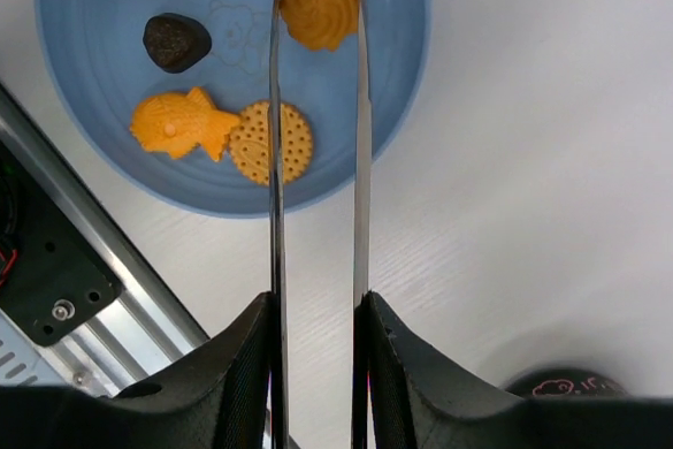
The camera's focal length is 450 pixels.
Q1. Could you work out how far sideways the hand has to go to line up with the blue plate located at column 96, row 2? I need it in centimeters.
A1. Probably 11.9cm left.

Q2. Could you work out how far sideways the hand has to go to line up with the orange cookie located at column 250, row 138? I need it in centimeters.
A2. Probably 4.0cm left.

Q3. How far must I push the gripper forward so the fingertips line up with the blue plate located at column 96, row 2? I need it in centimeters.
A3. 16.6cm from the fingertips.

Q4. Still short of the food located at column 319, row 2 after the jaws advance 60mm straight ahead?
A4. yes

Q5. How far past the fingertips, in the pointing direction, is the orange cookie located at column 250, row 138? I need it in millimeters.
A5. I'd say 123mm.

